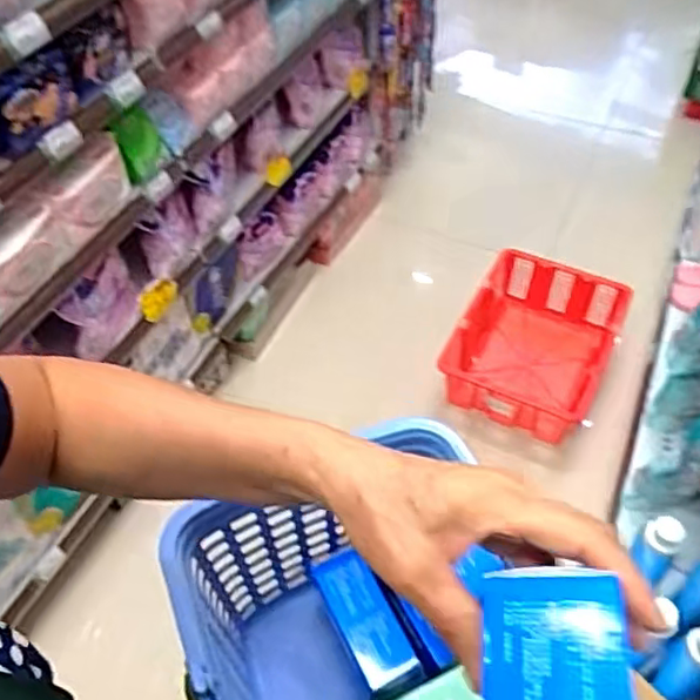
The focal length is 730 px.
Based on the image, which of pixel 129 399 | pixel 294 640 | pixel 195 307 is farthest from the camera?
pixel 195 307

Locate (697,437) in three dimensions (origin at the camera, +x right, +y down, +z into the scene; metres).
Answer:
(0.635, 0.160, 1.328)

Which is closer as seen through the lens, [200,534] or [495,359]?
[200,534]

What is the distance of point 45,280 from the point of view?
1156mm

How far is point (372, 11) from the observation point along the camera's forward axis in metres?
1.73

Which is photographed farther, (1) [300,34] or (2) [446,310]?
(2) [446,310]

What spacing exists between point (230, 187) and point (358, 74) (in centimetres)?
50.8

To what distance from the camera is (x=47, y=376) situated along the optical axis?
0.43 metres

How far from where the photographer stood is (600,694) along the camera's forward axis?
24.3 cm

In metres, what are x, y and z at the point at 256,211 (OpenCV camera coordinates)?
(-0.220, -0.325, 1.707)

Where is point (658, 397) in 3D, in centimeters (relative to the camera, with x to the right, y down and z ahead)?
(67.2, 10.4, 158.2)

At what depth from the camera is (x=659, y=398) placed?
1.58m

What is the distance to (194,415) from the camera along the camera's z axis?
1.289 ft

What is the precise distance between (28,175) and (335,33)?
38.87 inches

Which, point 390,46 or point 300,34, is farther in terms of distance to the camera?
point 390,46

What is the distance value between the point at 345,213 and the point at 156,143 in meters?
0.82

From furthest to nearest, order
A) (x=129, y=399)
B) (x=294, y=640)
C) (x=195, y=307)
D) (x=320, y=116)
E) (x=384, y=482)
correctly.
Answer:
(x=320, y=116) > (x=195, y=307) > (x=294, y=640) > (x=129, y=399) > (x=384, y=482)

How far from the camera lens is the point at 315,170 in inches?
73.51

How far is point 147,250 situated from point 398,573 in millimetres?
1183

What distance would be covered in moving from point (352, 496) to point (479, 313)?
1549mm

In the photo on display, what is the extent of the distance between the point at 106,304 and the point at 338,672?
0.88 metres

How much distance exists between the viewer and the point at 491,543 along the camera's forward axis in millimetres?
303

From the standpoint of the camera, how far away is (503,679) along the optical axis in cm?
26.0
